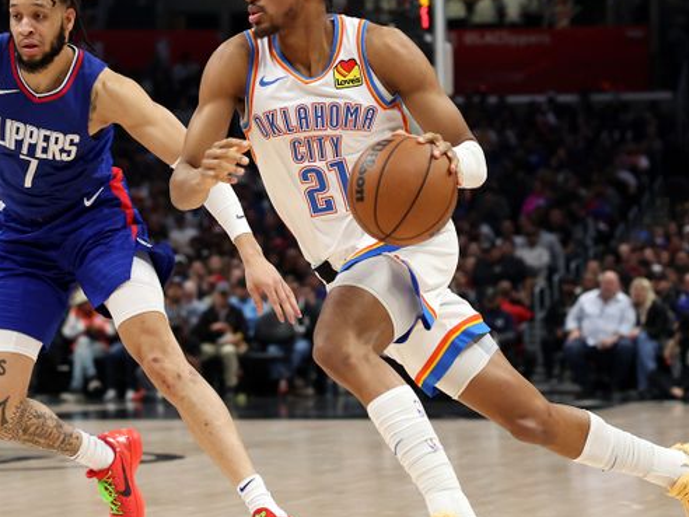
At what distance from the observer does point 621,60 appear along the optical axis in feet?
83.3

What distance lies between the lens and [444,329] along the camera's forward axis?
4914 millimetres

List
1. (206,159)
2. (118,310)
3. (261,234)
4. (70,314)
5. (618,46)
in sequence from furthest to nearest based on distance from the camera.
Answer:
(618,46) > (261,234) > (70,314) > (118,310) > (206,159)

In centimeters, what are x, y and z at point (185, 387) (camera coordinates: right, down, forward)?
(-56, 45, 554)

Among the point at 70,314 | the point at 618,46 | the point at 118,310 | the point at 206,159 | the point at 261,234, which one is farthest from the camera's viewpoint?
the point at 618,46

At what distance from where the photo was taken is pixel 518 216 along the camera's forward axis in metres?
21.1

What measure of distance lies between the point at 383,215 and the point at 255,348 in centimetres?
1198

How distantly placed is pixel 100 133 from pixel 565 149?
17143 millimetres

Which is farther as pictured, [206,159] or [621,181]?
[621,181]

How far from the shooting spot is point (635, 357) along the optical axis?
15545 mm

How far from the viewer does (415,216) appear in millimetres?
4606

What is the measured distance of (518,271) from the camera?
1753 centimetres

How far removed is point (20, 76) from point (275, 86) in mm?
1248

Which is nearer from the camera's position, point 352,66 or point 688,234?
point 352,66

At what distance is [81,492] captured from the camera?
781 centimetres

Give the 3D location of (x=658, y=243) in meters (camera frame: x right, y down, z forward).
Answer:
(3.65, -0.18, 18.29)

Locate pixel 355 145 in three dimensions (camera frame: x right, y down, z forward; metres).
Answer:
(0.03, -0.36, 5.02)

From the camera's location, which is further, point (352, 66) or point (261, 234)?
point (261, 234)

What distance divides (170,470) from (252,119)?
425cm

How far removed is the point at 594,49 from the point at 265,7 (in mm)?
20907

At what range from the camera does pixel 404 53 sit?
4.97 metres

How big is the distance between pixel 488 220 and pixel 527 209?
2.22 feet

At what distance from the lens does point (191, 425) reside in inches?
218
